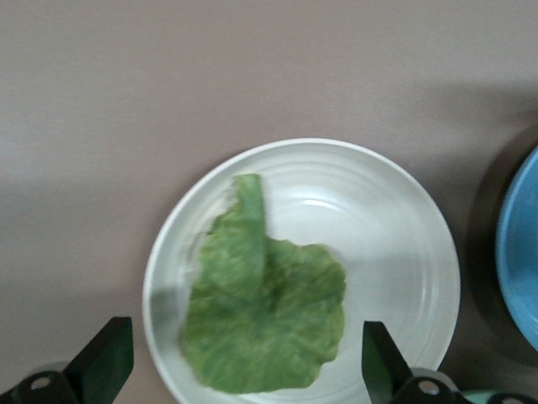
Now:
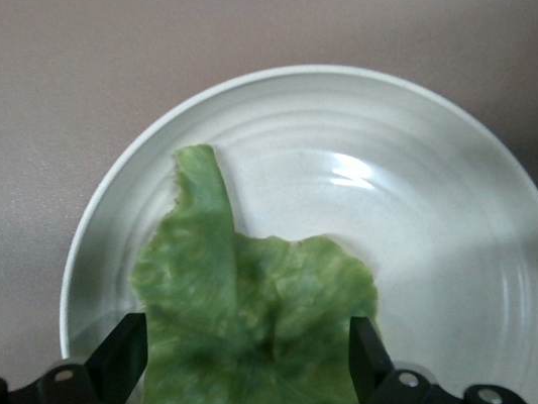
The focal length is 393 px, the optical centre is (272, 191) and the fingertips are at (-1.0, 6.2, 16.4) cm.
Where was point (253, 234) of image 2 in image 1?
[275, 237]
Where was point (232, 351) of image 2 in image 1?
[250, 311]
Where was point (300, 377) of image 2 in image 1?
[290, 332]
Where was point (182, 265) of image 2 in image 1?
[233, 250]
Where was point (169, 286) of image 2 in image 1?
[223, 263]
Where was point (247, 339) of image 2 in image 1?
[260, 304]
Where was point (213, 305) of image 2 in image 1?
[248, 279]
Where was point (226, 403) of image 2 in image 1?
[242, 342]
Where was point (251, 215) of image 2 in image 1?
[275, 224]
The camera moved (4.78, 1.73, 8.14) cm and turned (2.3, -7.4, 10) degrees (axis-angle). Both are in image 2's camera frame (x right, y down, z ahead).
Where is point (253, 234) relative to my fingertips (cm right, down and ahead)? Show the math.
Same point in image 1: (275, 237)
Lens distortion: small
With the camera's turn undone = (275, 237) rotated by (-2.3, 7.4, -10) degrees = (336, 248)
Disparity in x = 336 - 253 = 83 px
Pixels from centre = 336 - 272 = 64 px
Depth = (focal length * move right - pixels from centre * move ahead) / disparity = (393 * 4.78 - 64 * 8.14) / 83 = (1878.54 - 520.96) / 83 = 1357.58 / 83 = 16.4 cm
Right of the camera = (x - centre x) * depth / focal length = (253 - 272) * 16.4 / 393 = -0.8 cm
Down from the camera = (y - centre y) * depth / focal length = (234 - 191) * 16.4 / 393 = 1.8 cm
From the fingertips = (right, down, depth) - fingertips = (-0.8, 1.8, 16.4) - (-1.0, 6.2, 16.4) = (0.2, -4.4, 0.0) cm
Would closing now pinch that exact spot? no
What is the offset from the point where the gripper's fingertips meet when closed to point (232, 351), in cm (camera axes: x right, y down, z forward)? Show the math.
Same point in image 1: (250, 311)
Lens distortion: small
With the camera's turn undone = (250, 311) rotated by (-2.3, 7.4, -10) degrees = (324, 327)
Disparity in x = 324 - 232 = 92 px
Pixels from centre = 324 - 272 = 52 px
Depth = (focal length * move right - pixels from centre * move ahead) / disparity = (393 * 4.78 - 52 * 8.14) / 92 = (1878.54 - 423.28) / 92 = 1455.26 / 92 = 15.8 cm
Right of the camera = (x - centre x) * depth / focal length = (232 - 272) * 15.8 / 393 = -1.6 cm
Down from the camera = (y - centre y) * depth / focal length = (351 - 191) * 15.8 / 393 = 6.4 cm
From the fingertips = (right, down, depth) - fingertips = (-1.6, 6.4, 15.8) - (-1.0, 6.2, 16.4) = (-0.6, 0.2, -0.6) cm
Would closing now pinch that exact spot? yes
